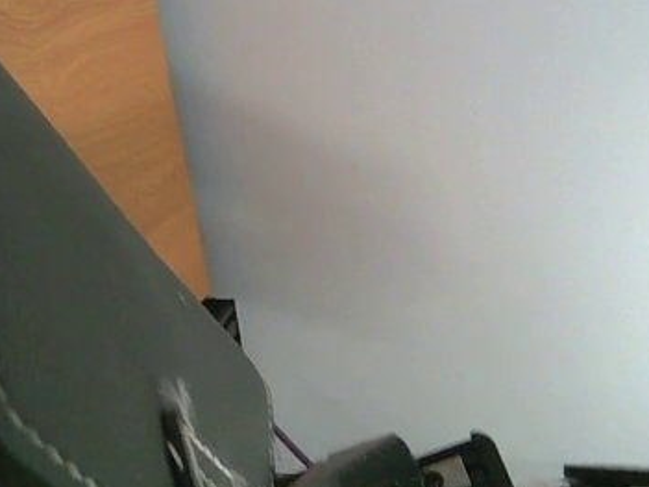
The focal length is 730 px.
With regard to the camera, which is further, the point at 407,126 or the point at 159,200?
the point at 407,126

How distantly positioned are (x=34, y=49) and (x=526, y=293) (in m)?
0.529

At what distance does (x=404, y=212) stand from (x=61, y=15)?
0.391 m

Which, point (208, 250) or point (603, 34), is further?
point (208, 250)

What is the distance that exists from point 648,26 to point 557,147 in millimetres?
121

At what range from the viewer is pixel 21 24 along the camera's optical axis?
0.478 metres

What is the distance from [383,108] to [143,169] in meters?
0.248

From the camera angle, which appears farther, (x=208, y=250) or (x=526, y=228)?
(x=208, y=250)

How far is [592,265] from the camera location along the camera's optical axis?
74.9 centimetres

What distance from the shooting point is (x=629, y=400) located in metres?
0.791

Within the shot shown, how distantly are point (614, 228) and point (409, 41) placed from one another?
26.5cm

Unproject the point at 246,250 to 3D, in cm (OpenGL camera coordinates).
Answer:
(-8.9, -0.9, -81.8)

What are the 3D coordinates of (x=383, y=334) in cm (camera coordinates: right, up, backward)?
(6.4, -10.2, -82.2)

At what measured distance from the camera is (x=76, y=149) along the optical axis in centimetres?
53.7

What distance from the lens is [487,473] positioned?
207 millimetres

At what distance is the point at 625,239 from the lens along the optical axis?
0.734 meters

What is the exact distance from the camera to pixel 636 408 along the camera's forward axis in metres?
0.792

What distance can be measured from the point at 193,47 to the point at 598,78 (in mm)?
385

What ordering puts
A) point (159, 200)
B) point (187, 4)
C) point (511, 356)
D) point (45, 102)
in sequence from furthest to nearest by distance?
point (511, 356)
point (187, 4)
point (159, 200)
point (45, 102)

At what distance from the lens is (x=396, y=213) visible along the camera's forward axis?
77.3 cm

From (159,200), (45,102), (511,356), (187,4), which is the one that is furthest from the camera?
(511,356)

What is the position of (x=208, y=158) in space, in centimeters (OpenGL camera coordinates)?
(-12.7, 9.2, -78.4)

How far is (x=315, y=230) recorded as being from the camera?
79.6 centimetres
